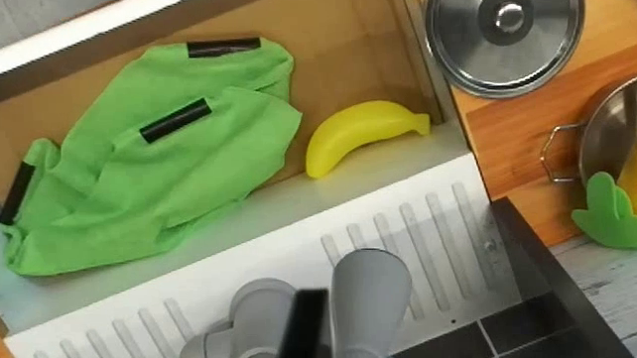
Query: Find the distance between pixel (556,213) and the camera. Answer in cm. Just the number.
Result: 45.9
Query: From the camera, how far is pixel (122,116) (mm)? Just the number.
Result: 522
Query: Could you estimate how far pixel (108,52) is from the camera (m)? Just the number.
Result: 0.514
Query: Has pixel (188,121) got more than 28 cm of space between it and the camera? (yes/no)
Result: Yes
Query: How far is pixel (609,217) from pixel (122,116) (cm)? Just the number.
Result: 32.9
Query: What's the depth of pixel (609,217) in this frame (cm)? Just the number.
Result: 41.8
